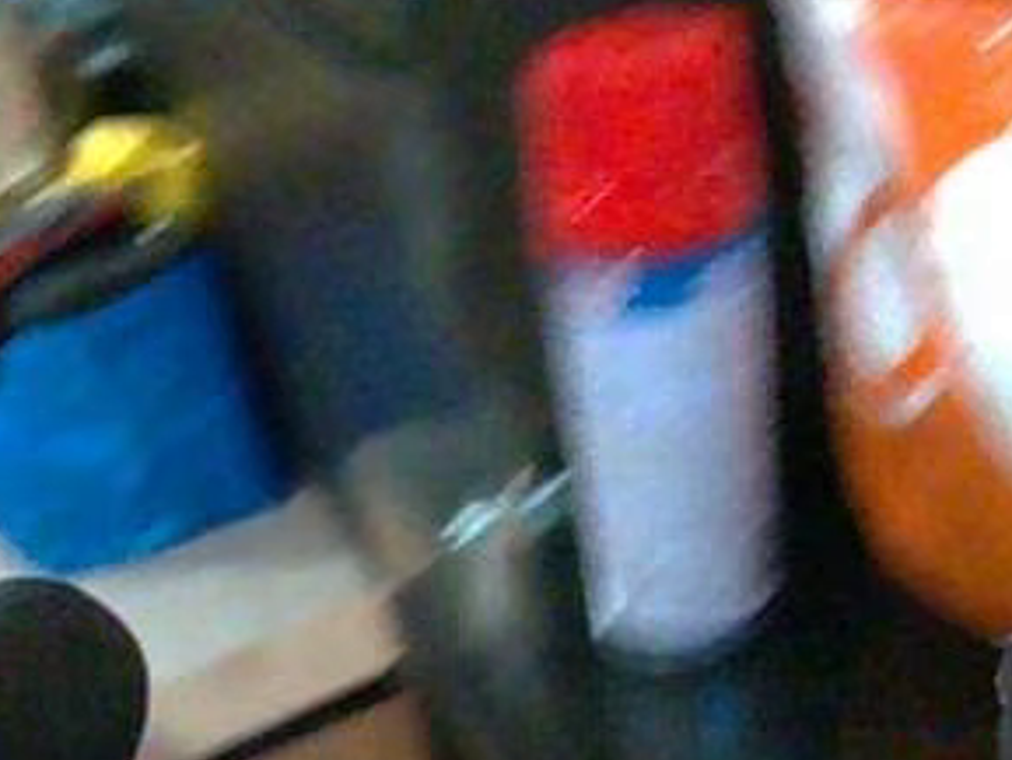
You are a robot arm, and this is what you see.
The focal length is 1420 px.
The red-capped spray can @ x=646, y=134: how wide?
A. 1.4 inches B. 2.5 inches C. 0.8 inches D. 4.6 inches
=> B
